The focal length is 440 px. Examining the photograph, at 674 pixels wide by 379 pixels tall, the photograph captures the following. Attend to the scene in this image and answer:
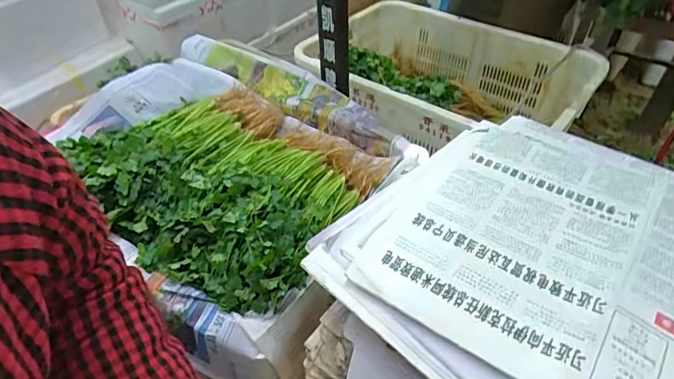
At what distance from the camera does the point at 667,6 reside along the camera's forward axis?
1.097 m

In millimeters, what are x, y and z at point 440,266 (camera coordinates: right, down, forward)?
(89, 66, 378)

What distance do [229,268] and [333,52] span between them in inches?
17.98

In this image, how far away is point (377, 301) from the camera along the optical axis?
1.191 ft

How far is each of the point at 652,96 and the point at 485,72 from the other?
132.8 centimetres

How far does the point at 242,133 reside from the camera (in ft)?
2.386

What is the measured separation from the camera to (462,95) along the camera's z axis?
3.648 feet

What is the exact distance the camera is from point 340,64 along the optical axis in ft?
2.648

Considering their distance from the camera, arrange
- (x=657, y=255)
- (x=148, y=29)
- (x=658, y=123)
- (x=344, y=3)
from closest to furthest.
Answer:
(x=657, y=255) → (x=344, y=3) → (x=148, y=29) → (x=658, y=123)

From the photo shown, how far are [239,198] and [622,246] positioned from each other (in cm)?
43.1

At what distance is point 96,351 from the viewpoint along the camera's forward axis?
1.078ft

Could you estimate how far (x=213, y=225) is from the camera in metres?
0.559

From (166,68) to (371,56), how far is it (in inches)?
19.48

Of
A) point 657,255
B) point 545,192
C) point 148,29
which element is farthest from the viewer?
point 148,29

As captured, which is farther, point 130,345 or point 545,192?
point 545,192

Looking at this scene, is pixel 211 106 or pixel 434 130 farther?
pixel 434 130

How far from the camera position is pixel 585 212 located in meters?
0.416

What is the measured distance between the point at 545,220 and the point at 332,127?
0.431 m

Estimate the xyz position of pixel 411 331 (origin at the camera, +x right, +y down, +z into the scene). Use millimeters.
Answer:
(59, 112, 346)

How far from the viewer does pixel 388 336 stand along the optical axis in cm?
35.0

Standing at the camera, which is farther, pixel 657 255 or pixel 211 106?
pixel 211 106

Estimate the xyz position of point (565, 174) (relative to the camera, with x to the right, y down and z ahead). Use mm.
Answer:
(234, -15, 451)

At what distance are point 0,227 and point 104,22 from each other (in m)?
1.793
